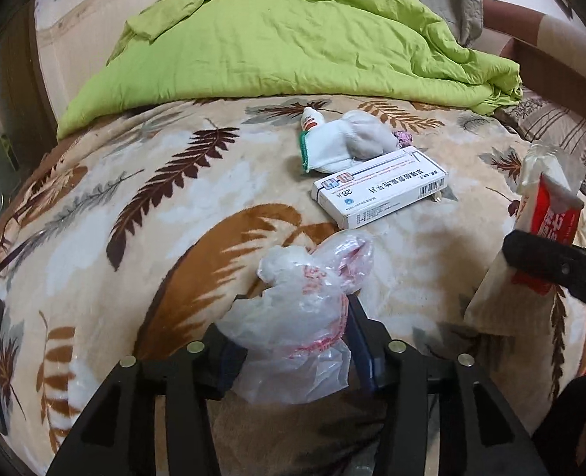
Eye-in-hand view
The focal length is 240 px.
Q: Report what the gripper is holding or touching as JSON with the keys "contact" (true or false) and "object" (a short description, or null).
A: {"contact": true, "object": "crumpled translucent white plastic with reddish markings"}
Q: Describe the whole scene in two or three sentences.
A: A bed or similar soft surface is covered with a cream sheet printed with brown and dark leaves, and a bright green cloth is bunched up at the far end. A white printed box and several pieces of crumpled packaging lie on the sheet. Black gripper fingers reach in from the bottom around a crumpled piece of translucent plastic, and another dark gripper part is at the right edge by a red and white packet.
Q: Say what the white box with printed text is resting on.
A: The leaf-patterned sheet
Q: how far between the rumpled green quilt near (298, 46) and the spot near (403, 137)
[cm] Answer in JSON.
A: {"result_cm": 35.3}
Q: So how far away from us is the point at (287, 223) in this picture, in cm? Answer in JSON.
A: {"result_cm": 16.9}
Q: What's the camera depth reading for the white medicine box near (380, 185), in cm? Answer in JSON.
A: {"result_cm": 16.9}
